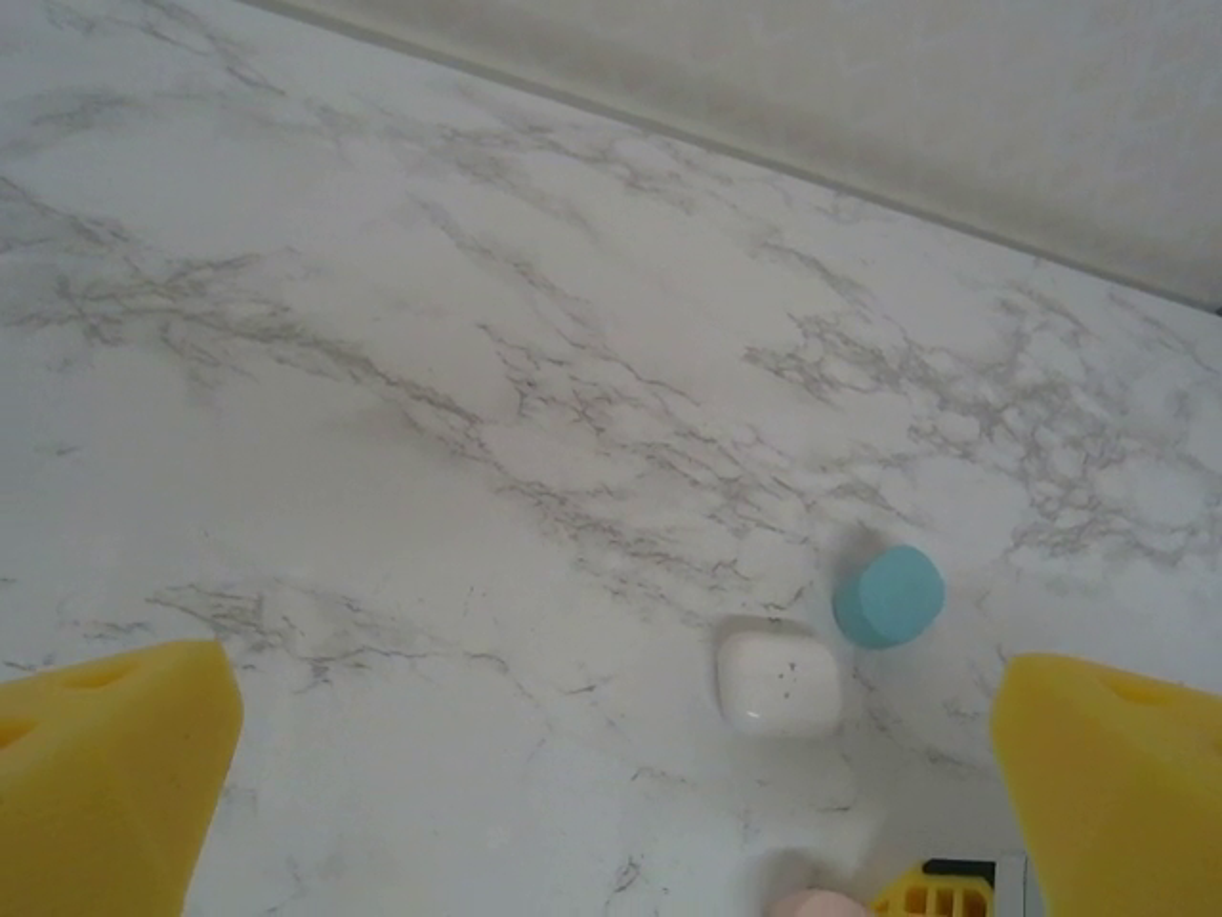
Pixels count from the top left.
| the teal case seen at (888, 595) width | 42 millimeters. |
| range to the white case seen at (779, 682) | 324 millimeters. |
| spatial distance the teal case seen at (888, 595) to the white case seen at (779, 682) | 80 millimeters. |
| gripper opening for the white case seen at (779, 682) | 56 millimeters. |
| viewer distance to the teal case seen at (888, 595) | 364 millimeters. |
